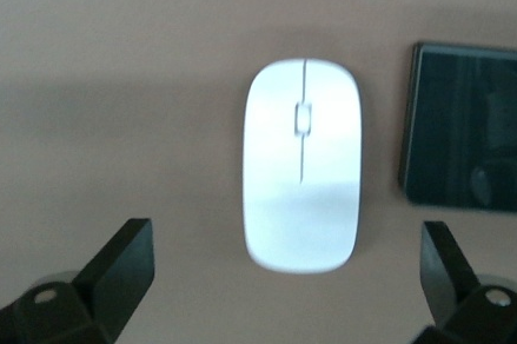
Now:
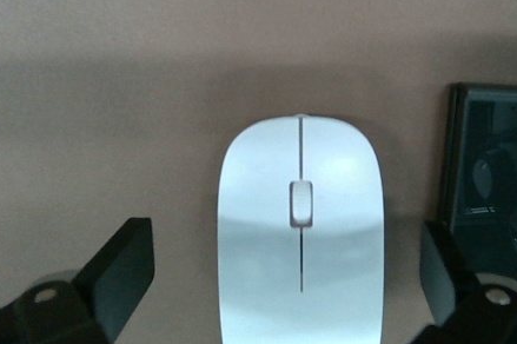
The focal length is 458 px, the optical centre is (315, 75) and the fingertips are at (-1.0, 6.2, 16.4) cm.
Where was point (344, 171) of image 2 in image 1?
[334, 99]
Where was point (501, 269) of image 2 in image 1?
[443, 178]
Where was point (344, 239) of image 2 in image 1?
[333, 146]
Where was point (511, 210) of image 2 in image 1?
[451, 139]
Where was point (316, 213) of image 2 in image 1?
[313, 126]
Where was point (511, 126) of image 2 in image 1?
[453, 74]
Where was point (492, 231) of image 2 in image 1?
[438, 153]
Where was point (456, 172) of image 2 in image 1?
[413, 108]
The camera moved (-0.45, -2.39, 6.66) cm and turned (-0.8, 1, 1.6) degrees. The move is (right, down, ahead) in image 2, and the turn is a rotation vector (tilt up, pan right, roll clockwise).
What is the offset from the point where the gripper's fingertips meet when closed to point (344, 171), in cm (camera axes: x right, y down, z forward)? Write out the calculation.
Match in image 1: (334, 99)
Lens distortion: small
Corrected for the turn = (334, 99) rotated by (0.8, -1, -1.6) degrees = (327, 92)
Parallax in y = 92 − 171 = -79 px
Pixels from centre = 92 − 75 = 17 px
Depth = (focal length × move down − pixels from centre × move ahead) ÷ parallax = (458 × (-2.39) − 17 × 6.66) ÷ (-79) = (-1094.62 − 113.22) ÷ (-79) = -1207.84 ÷ (-79) = 15.3 cm
Right of the camera = (x − centre x) × depth ÷ focal length = (344 − 315) × 15.3 ÷ 458 = 1.0 cm
Down from the camera = (y − centre y) × depth ÷ focal length = (171 − 75) × 15.3 ÷ 458 = 3.2 cm
From the fingertips = (right, down, depth) − fingertips = (1.0, 3.2, 15.3) − (-1.0, 6.2, 16.4) = (2.0, -3.0, -1.1) cm
Would the fingertips close on that exact spot? no
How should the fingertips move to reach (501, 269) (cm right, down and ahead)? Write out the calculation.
Match in image 1: (443, 178)
Lens distortion: small
Corrected for the turn = (443, 178) rotated by (0.8, -1, -1.6) degrees = (437, 167)
Parallax in y = 167 − 269 = -102 px
Pixels from centre = 167 − 75 = 92 px
Depth = (focal length × move down − pixels from centre × move ahead) ÷ parallax = (458 × (-2.39) − 92 × 6.66) ÷ (-102) = (-1094.62 − 612.72) ÷ (-102) = -1707.34 ÷ (-102) = 16.7 cm
Right of the camera = (x − centre x) × depth ÷ focal length = (501 − 315) × 16.7 ÷ 458 = 6.8 cm
Down from the camera = (y − centre y) × depth ÷ focal length = (269 − 75) × 16.7 ÷ 458 = 7.1 cm
From the fingertips = (right, down, depth) − fingertips = (6.8, 7.1, 16.7) − (-1.0, 6.2, 16.4) = (7.8, 0.9, 0.3) cm
Would the fingertips close on that exact spot? no
